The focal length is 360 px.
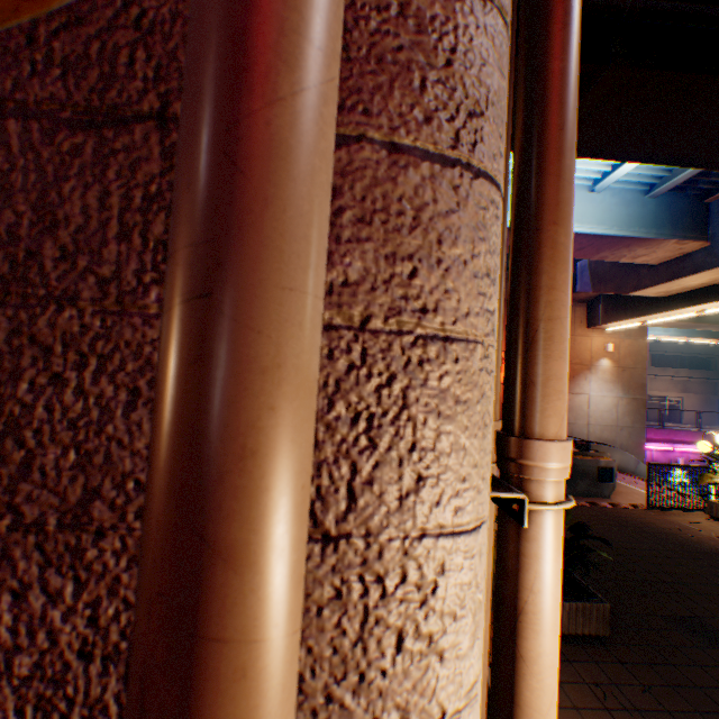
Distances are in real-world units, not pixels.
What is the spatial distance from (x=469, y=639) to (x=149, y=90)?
1.33 m

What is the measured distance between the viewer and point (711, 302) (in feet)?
39.6

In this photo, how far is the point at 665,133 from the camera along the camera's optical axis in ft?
21.2

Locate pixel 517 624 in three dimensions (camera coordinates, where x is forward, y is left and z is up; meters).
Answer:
(1.14, -0.50, -0.84)

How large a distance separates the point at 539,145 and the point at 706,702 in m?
5.40

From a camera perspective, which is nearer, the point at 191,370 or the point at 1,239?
the point at 191,370

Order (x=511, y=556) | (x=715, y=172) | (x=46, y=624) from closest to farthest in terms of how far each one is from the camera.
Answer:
(x=46, y=624), (x=511, y=556), (x=715, y=172)

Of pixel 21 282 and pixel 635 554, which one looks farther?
pixel 635 554

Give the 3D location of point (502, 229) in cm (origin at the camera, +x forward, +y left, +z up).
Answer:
(175, -70, 63)

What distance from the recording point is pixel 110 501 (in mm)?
676

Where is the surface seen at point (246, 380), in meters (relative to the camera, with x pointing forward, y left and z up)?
(0.37, 0.12, -0.02)

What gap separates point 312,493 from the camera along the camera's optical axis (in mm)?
695

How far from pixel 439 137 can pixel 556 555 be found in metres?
1.25

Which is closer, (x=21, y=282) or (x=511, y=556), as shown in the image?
(x=21, y=282)

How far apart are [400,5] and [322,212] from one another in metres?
0.67

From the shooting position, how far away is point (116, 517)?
0.68 m

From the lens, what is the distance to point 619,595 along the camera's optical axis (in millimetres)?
5242

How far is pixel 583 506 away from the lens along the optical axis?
927 centimetres

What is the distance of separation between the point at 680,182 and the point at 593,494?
355 inches

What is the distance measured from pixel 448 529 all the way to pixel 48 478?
0.79m

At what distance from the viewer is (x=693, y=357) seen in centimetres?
4538

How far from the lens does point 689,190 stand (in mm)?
10875

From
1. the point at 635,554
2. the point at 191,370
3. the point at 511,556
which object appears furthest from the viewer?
the point at 635,554
